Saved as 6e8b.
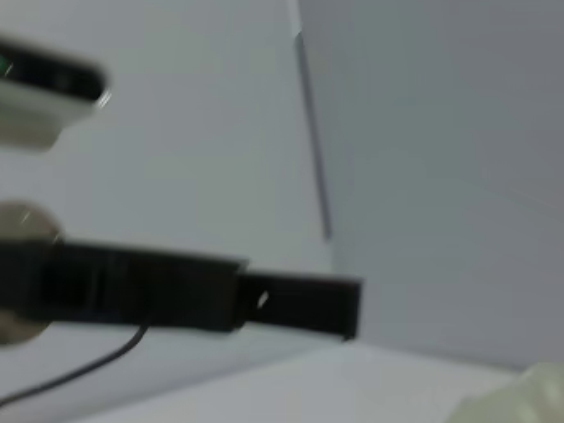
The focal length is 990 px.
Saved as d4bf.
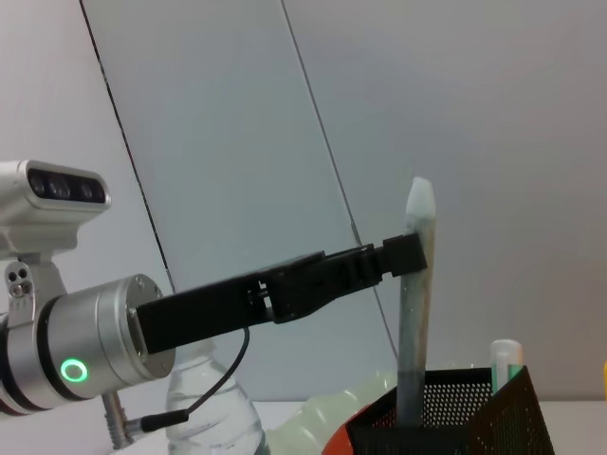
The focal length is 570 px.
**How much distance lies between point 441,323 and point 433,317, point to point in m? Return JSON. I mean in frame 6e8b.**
{"answer_m": 0.010}

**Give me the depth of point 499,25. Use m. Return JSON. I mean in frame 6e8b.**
{"answer_m": 0.741}

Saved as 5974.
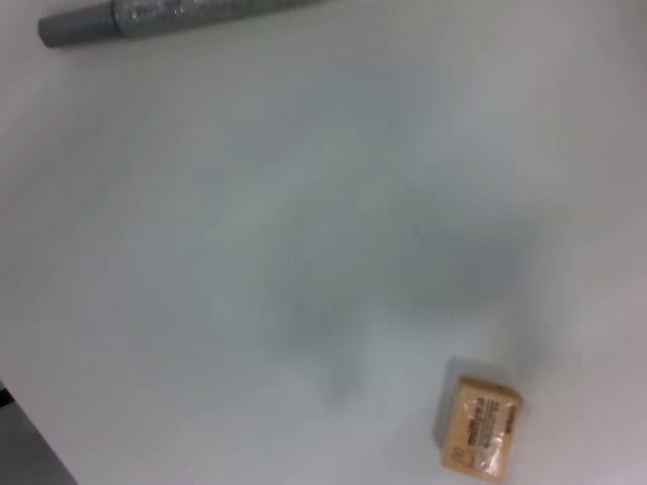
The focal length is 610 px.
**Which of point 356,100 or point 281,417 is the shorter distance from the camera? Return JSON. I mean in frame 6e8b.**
{"answer": "point 281,417"}

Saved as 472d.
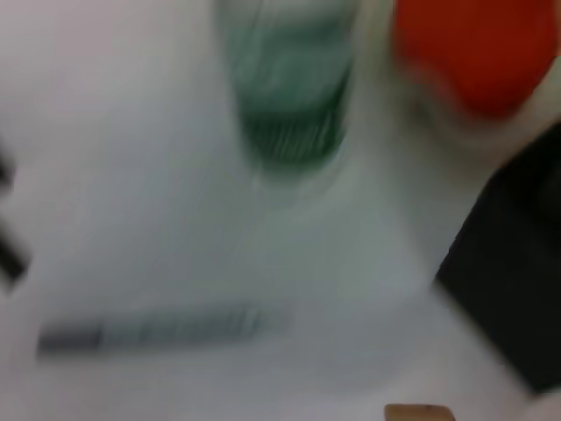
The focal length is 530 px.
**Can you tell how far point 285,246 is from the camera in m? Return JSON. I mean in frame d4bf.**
{"answer_m": 0.730}

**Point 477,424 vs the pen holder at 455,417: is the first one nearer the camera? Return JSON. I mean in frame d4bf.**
{"answer": true}

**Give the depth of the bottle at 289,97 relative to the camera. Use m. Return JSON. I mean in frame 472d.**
{"answer_m": 0.238}

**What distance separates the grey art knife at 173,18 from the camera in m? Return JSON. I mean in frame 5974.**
{"answer_m": 0.228}

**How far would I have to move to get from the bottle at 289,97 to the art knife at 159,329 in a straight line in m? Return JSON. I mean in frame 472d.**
{"answer_m": 0.133}

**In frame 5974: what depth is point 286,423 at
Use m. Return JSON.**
{"answer_m": 0.238}

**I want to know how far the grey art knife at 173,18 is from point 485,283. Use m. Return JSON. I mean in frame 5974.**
{"answer_m": 0.150}

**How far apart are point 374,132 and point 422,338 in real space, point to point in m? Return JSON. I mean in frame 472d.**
{"answer_m": 0.115}

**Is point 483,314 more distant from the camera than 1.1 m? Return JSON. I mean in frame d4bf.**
{"answer": false}

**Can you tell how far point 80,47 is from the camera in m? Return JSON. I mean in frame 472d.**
{"answer_m": 0.337}

